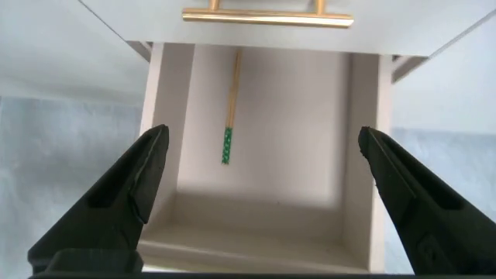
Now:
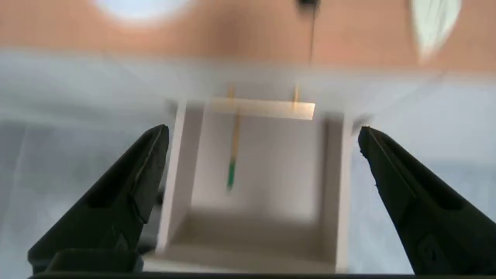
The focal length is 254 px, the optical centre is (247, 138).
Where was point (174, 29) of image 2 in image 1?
out of view
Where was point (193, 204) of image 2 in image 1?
[180, 183]
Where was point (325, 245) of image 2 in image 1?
[350, 234]
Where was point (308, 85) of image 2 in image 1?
out of view
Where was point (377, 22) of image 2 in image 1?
out of view
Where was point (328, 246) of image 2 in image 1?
[354, 235]
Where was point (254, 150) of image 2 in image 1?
[257, 115]
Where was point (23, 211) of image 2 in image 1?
[1, 195]
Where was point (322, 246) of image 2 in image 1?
[344, 236]
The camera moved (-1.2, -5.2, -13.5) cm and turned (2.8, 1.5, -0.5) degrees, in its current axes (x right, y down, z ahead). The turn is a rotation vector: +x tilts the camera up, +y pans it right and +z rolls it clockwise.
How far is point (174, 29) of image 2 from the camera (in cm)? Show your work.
Same point in image 1: out of view, so can't triangulate
Estimated depth ≈ 24.7 cm
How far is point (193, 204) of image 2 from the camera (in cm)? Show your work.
Same point in image 1: (180, 183)
Lens distortion: small
With the camera's turn undone = (180, 183) rotated by (-2.8, -1.5, 0.5) degrees = (172, 196)
Disparity in x = 172 - 193 = -21 px
Pixels from centre = 172 - 247 = -75 px
Depth = (focal length · move right - pixels from centre · move ahead) / disparity = (254 · (-1.2) - (-75) · (-13.5)) / (-21) = (-304.8 - 1012.5) / (-21) = -1317.3 / (-21) = 62.7 cm
